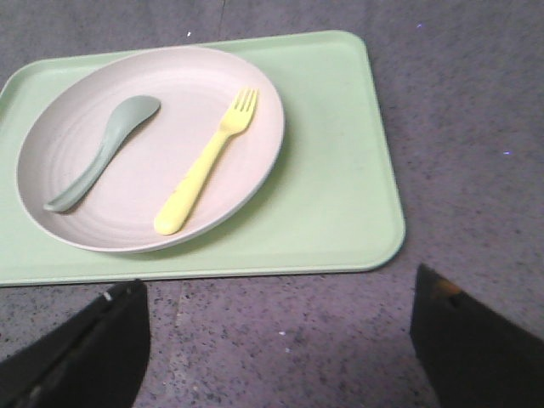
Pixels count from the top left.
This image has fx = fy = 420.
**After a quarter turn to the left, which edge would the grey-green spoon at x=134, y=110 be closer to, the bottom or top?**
bottom

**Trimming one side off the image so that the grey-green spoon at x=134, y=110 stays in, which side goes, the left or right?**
right

